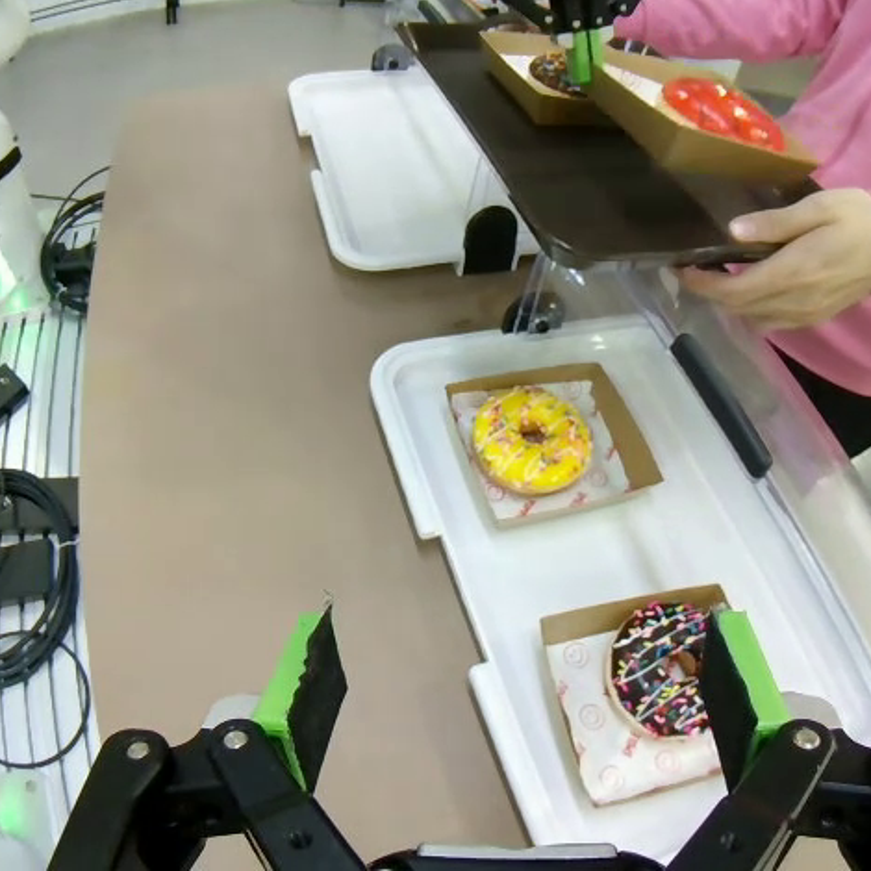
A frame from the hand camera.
**Question:** Looking at a transparency of this image from its reverse side, is the brown card box near (643, 473) to the left or right? Answer in JSON.
**Answer:** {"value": "left"}

**Question:** Would taping a card over the left half of the image leave the sprinkled donut near (656, 656) mostly uncovered? Answer in JSON.
**Answer:** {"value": "yes"}

